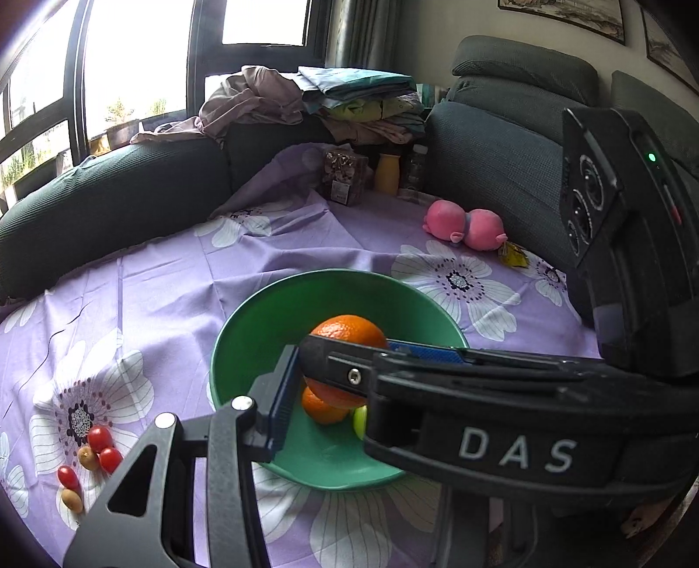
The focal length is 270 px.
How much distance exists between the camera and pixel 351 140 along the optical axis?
62.1cm

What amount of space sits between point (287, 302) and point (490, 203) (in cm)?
55.3

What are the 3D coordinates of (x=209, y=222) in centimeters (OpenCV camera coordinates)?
(-29.2, -13.1, 48.8)

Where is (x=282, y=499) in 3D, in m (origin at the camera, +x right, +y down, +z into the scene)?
(-0.046, 0.144, 0.134)

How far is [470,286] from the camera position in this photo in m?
0.41

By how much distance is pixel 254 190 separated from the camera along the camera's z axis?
53.2 cm

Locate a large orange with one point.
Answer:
[348, 334]

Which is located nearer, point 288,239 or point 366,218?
point 288,239

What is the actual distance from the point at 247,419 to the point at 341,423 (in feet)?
0.54

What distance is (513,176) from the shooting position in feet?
1.73

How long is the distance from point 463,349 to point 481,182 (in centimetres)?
60.5

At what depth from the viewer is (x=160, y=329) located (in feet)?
0.87

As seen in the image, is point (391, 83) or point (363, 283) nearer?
point (363, 283)

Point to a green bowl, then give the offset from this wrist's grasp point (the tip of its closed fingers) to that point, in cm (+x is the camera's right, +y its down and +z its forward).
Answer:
(245, 332), offset (-9.3, 0.6, 9.1)

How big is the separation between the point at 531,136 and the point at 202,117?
84.1 centimetres

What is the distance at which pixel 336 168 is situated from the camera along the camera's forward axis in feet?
1.81

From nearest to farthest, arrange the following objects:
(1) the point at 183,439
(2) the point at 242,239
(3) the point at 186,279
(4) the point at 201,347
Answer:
(1) the point at 183,439 < (4) the point at 201,347 < (3) the point at 186,279 < (2) the point at 242,239

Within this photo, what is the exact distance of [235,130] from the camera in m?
0.51

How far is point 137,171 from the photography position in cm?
38.7
